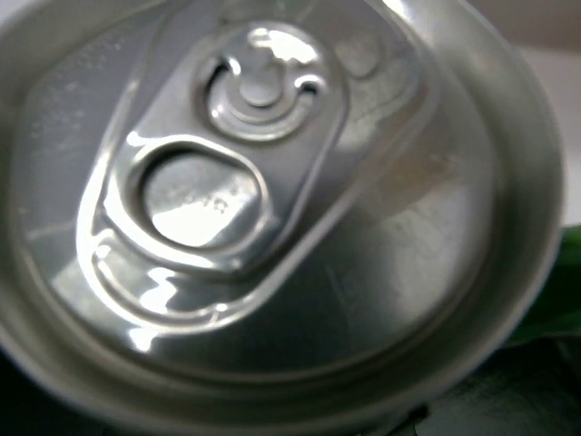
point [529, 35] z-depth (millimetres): 315
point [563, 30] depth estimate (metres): 0.319
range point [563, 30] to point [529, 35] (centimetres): 3.3
